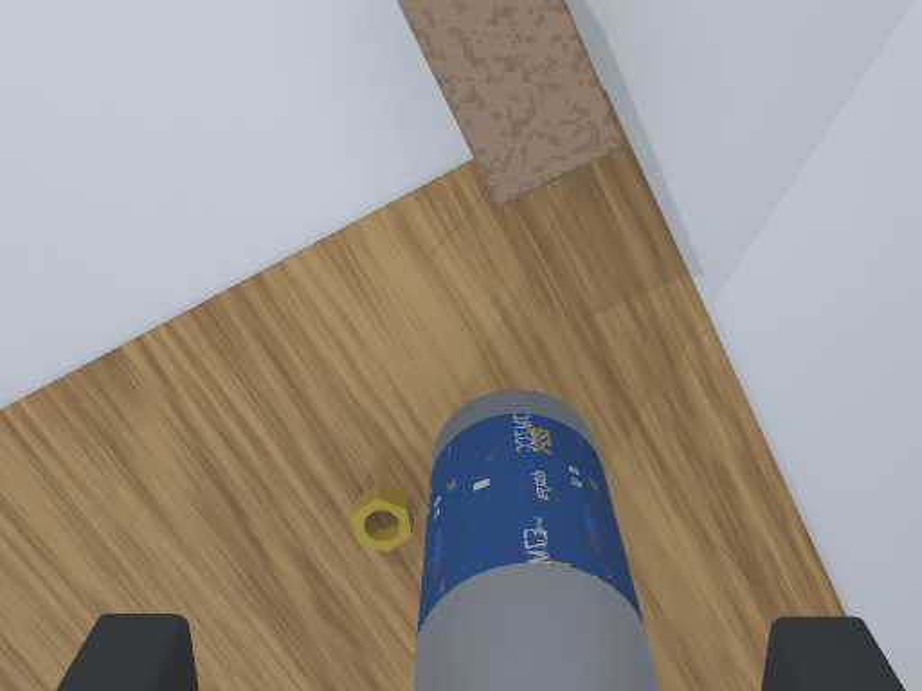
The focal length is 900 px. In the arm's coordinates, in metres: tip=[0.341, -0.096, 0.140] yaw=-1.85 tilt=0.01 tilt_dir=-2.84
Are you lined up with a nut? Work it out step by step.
Nut: pixel (380, 531)
Spot straight below the gripper: (475, 293)
Offset right in the picture ≈ -0.029 m
Offset up in the picture ≈ -0.074 m
Picture right, in the arm's axes = (cos(yaw), sin(yaw)) = (cos(-1.85), sin(-1.85)) = (-0.276, -0.961)
Picture up, in the arm's axes = (-sin(yaw), cos(yaw)) = (0.961, -0.276)
Move = offset right × picture right + offset up × picture up = -0.029 × (-0.276, -0.961) + (-0.074) × (0.961, -0.276) = (-0.063, 0.048) m
Target = tip + move = (0.341, -0.096) + (-0.063, 0.048) = (0.278, -0.048) m
Length of the move = √((-0.063)² + 0.048²) = 0.079 m
Lined up (within 0.02 m)? 0.079 ≥ 0.02, so no
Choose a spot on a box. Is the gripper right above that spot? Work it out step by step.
Box: pixel (515, 89)
Spot straight below the gripper: (475, 293)
Offset right in the picture ≈ 0.009 m
Offset up in the picture ≈ 0.057 m
Picture right, in the arm's axes = (cos(yaw), sin(yaw)) = (cos(-1.85), sin(-1.85)) = (-0.276, -0.961)
Picture up, in the arm's axes = (-sin(yaw), cos(yaw)) = (0.961, -0.276)
Move = offset right × picture right + offset up × picture up = 0.009 × (-0.276, -0.961) + 0.057 × (0.961, -0.276) = (0.052, -0.024) m
Target = tip + move = (0.341, -0.096) + (0.052, -0.024) = (0.393, -0.120) m
Length of the move = √(0.052² + (-0.024)²) = 0.057 m
Lined up (within 0.02 m)? 0.057 ≥ 0.02, so no
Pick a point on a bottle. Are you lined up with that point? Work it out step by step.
Bottle: pixel (524, 558)
Spot straight below the gripper: (475, 293)
Offset right in the picture ≈ 0.010 m
Offset up in the picture ≈ -0.030 m
Picture right, in the arm's axes = (cos(yaw), sin(yaw)) = (cos(-1.85), sin(-1.85)) = (-0.276, -0.961)
Picture up, in the arm's axes = (-sin(yaw), cos(yaw)) = (0.961, -0.276)
Move = offset right × picture right + offset up × picture up = 0.010 × (-0.276, -0.961) + (-0.030) × (0.961, -0.276) = (-0.032, -0.001) m
Target = tip + move = (0.341, -0.096) + (-0.032, -0.001) = (0.309, -0.097) m
Length of the move = √((-0.032)² + (-0.001)²) = 0.032 m
Lined up (within 0.02 m)? 0.032 ≥ 0.02, so no
